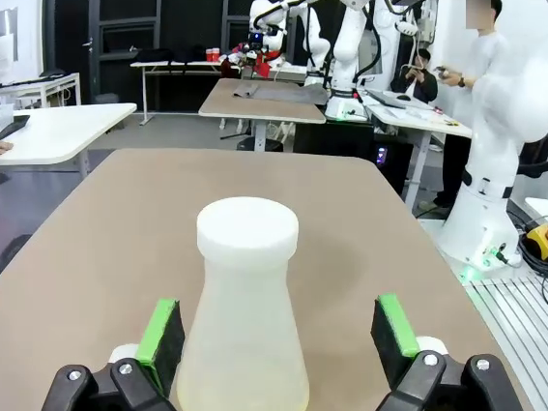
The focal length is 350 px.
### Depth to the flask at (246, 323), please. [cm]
17.4 centimeters

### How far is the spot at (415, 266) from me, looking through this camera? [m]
0.435 meters

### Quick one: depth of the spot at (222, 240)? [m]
0.157 meters

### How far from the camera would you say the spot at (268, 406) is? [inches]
8.0 inches

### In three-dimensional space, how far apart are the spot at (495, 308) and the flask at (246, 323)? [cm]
59.2 centimeters

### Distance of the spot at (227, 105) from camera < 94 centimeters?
no

